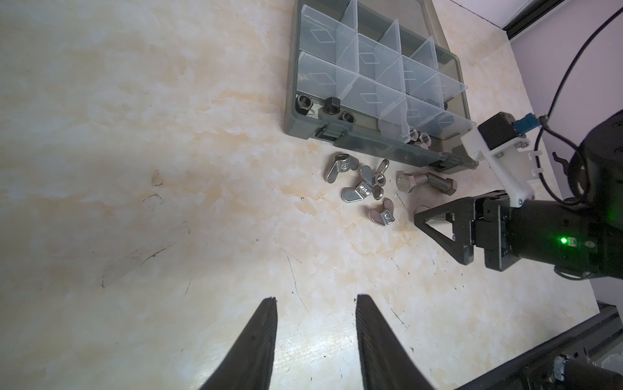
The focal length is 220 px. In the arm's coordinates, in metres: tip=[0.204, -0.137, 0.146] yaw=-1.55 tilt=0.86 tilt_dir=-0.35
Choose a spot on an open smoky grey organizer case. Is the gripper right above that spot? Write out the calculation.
Open smoky grey organizer case: pixel (290, 84)
Spot straight below the gripper: (259, 286)
Gap right in the picture ≈ 0.011 m
Gap up in the picture ≈ 0.191 m
Picture right, in the arm's axes = (cos(yaw), sin(yaw)) = (cos(-1.55), sin(-1.55)) = (0.021, -1.000)
Picture up, in the arm's axes = (-sin(yaw), cos(yaw)) = (1.000, 0.021)
Move = gap right × picture right + gap up × picture up = 0.011 × (0.021, -1.000) + 0.191 × (1.000, 0.021) = (0.191, -0.007) m
Goal = tip + move = (0.204, -0.137) + (0.191, -0.007) = (0.395, -0.144) m
Length of the move = √(0.191² + (-0.007)²) = 0.191 m
Lined up (within 0.02 m)? 0.191 ≥ 0.02, so no
